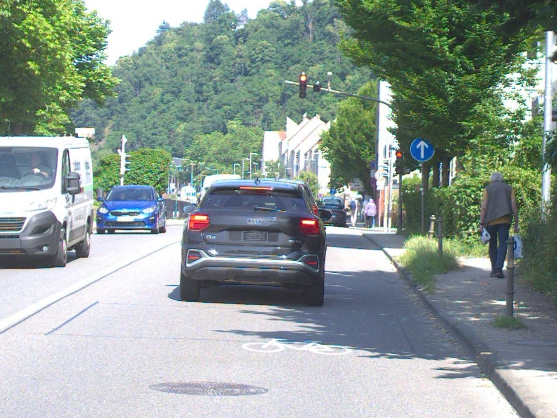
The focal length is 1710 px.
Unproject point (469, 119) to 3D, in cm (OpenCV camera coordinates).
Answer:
(420, -196, 3748)

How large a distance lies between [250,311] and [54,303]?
7.27ft

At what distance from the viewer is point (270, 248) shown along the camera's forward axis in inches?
793

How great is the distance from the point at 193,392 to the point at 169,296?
28.7 feet

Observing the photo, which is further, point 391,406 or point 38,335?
point 38,335

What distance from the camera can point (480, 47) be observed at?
3713 centimetres

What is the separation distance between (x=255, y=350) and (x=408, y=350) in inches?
59.4

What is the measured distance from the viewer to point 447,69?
1455 inches

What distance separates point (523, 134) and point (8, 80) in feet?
105

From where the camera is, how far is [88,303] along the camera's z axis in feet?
62.9

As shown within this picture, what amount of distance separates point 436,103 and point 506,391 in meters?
25.3

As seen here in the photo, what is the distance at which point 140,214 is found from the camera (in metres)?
49.4

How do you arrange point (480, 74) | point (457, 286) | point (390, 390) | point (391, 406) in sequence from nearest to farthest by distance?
point (391, 406) → point (390, 390) → point (457, 286) → point (480, 74)

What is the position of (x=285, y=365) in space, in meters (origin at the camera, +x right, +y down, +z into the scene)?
(0.05, 1.25, 13.80)

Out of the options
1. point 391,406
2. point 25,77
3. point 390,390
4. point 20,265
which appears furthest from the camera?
point 25,77

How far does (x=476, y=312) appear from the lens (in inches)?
752

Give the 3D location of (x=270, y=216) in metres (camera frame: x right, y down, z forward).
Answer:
(-0.09, 0.09, 20.13)

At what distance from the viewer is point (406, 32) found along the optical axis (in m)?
42.4

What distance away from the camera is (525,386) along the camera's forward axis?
12.1 meters

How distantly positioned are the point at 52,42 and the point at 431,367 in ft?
171

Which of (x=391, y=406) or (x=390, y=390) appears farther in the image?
(x=390, y=390)

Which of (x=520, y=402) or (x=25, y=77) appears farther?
(x=25, y=77)

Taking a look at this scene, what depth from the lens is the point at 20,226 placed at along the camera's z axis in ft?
90.1
